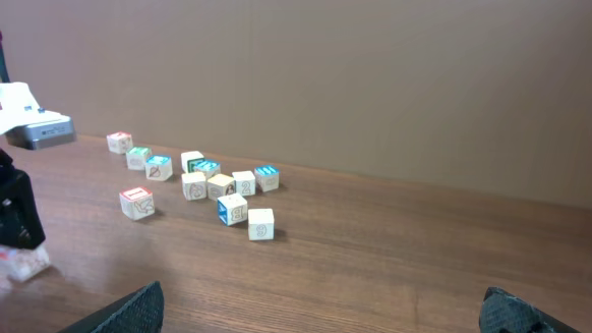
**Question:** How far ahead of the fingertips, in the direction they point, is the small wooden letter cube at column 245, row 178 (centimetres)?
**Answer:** 39.0 cm

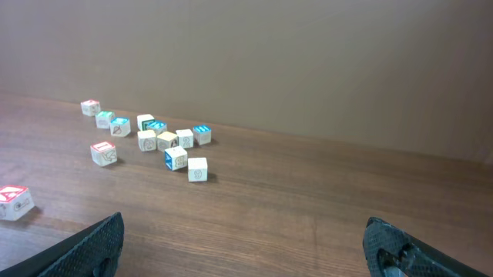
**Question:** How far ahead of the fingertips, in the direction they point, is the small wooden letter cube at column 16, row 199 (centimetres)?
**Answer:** 17.3 cm

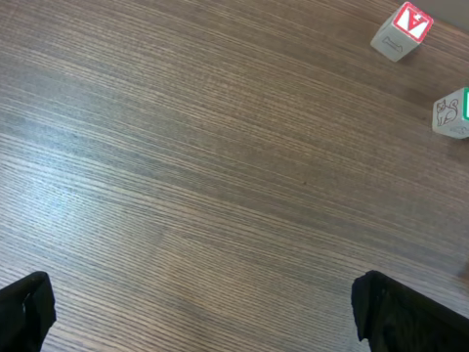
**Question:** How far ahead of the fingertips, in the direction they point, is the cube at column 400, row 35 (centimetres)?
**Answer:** 22.3 cm

